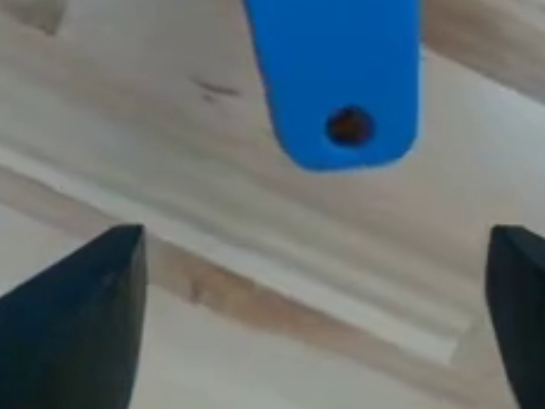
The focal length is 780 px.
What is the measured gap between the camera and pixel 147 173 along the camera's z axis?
23.8cm

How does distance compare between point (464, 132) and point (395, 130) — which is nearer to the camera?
point (395, 130)

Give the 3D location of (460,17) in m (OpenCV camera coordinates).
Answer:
(0.053, -0.053, 0.216)

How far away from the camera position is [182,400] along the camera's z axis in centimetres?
26.6

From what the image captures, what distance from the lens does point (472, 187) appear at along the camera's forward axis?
23.4cm

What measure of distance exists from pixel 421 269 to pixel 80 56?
0.404 feet

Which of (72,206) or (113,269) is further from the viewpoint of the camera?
(72,206)

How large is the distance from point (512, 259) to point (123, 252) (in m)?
0.05

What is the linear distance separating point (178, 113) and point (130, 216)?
37 mm

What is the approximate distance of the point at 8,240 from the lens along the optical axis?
249mm

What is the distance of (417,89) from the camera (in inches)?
6.33

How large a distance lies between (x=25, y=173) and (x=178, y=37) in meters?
0.07

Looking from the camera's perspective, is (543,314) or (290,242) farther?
(290,242)

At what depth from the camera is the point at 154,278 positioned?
9.87 inches

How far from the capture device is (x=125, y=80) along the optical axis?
0.747 ft

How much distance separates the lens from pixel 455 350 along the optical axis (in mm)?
254

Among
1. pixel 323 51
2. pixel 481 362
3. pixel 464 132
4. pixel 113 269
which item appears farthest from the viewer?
pixel 481 362

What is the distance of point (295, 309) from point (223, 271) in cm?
2.6

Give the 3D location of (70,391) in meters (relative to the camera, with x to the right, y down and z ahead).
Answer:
(-0.020, 0.018, 0.076)

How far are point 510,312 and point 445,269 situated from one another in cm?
14.0

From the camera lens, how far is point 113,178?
0.24 m

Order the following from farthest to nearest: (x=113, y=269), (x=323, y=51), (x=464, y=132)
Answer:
(x=464, y=132)
(x=323, y=51)
(x=113, y=269)

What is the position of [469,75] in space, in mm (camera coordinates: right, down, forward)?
(57, -38, 222)
